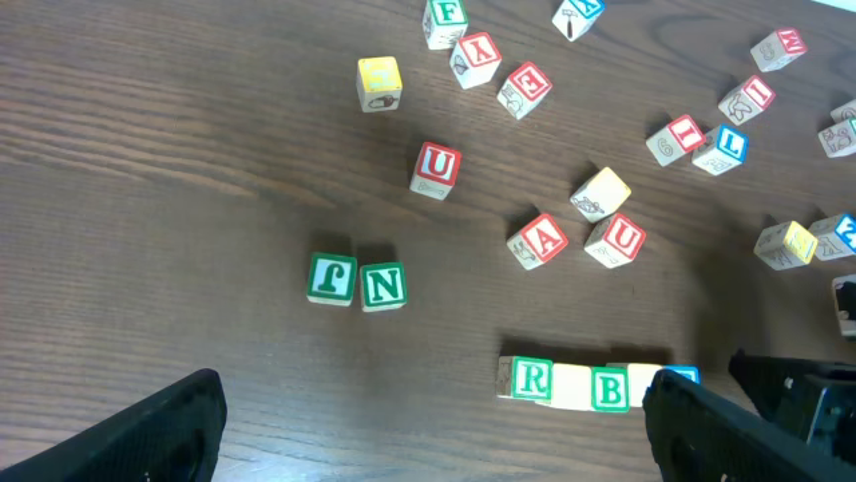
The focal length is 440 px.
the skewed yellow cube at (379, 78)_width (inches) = 1.4
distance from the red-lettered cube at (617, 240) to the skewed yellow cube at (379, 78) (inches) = 8.9
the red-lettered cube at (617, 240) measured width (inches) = 1.5
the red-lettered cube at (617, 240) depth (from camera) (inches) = 13.6
